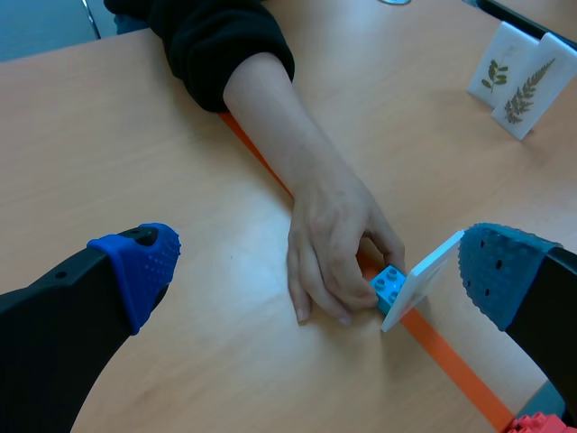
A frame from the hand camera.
Which is further into the scene, the surface at (498, 311) or the light blue brick at pixel (390, 284)? The light blue brick at pixel (390, 284).
I'd like the distance from the camera to the card at pixel (419, 280). 24.3 centimeters.
Is the surface at (328, 61) nearer the camera than the surface at (202, 19) is? Reply YES or NO. NO.
Along the viewing direction, how far away is the surface at (384, 80)? 49.0 centimeters.
distance camera the surface at (297, 325) 29.7 centimeters.
closer one? the surface at (369, 142) / the surface at (401, 293) The surface at (401, 293).
What's the spatial distance between the light blue brick at pixel (390, 284) and the surface at (297, 325)? 8.7 centimeters.
